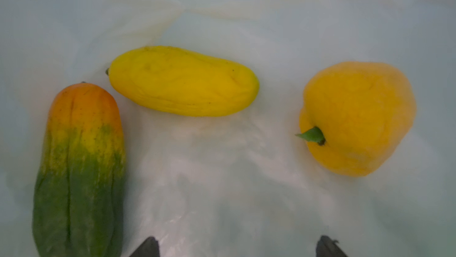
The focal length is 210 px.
If a sideways scanning beam hits the green-and-orange long fruit at x=78, y=180 after the yellow oblong fruit at x=183, y=80, is it travelling toward the left or right? left
If a vertical line is drawn on the image halfway between the yellow oblong fruit at x=183, y=80 and the orange-yellow round fruit at x=357, y=119, is the orange-yellow round fruit at x=357, y=119 to its right or left? right
If a visual-servo error is the green-and-orange long fruit at x=78, y=180's pixel position minus the orange-yellow round fruit at x=357, y=119's, does the x part of that error point right or left? left
If the image is revealed gradually from the bottom up, which of the green-and-orange long fruit at x=78, y=180 or the yellow oblong fruit at x=183, y=80 appears last? the yellow oblong fruit
